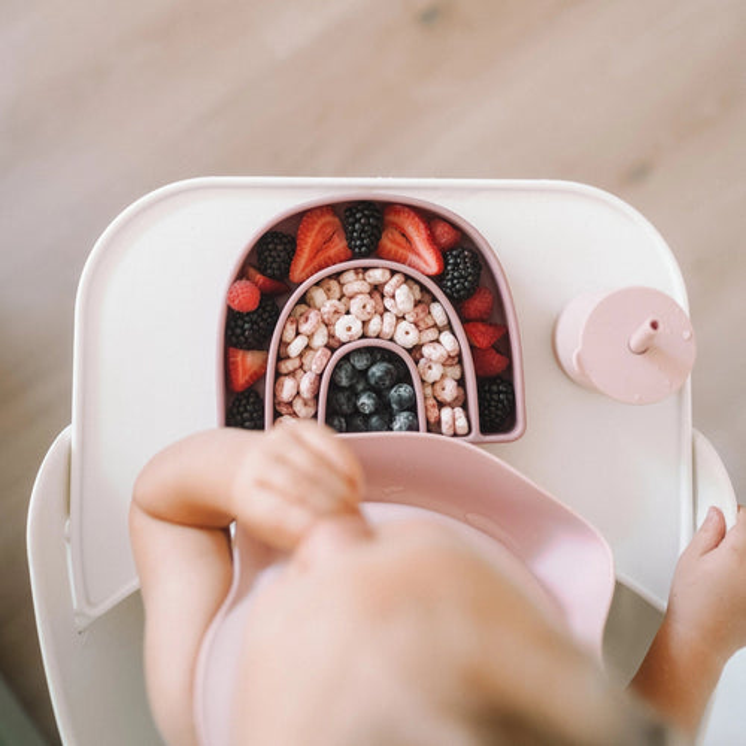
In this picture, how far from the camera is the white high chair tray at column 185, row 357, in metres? Close to 0.78 m.
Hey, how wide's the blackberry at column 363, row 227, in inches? Around 1 in, I'd say.
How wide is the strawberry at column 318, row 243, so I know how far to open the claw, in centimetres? Something like 4 cm.
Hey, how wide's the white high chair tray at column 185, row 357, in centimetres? My estimate is 42 cm.
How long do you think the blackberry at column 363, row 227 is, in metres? It measures roughly 0.04 m.
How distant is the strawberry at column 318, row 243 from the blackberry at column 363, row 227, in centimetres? It comes to 3 cm.
